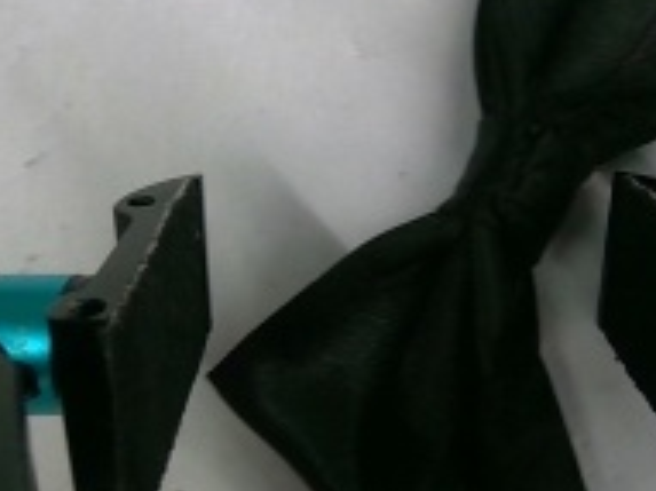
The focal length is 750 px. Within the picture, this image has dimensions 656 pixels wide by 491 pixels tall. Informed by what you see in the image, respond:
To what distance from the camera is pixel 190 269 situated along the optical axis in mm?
90

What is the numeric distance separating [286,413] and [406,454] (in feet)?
0.05

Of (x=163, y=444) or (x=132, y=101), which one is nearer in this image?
(x=163, y=444)

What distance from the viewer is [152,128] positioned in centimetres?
12.1

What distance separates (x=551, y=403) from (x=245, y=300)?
48 millimetres

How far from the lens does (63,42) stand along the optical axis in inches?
4.90

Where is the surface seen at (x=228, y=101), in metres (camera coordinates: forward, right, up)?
(0.119, -0.016, 0.023)

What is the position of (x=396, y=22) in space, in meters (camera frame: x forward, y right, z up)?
(0.115, 0.011, 0.035)

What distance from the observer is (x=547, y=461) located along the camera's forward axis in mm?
91

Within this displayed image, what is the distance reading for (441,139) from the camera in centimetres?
11.3

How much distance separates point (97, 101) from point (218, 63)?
0.070ft

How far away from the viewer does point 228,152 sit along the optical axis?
0.389 feet

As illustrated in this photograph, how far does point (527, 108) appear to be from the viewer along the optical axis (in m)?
0.09

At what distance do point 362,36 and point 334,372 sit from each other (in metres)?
0.05

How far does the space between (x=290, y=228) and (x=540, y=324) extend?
0.04 metres

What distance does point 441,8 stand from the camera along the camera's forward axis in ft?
0.38

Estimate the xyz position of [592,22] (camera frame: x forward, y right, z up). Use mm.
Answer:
(92, 33, 28)

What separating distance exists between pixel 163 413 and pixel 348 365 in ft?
0.08

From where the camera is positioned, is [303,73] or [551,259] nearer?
[551,259]

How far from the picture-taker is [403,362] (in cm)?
9.3
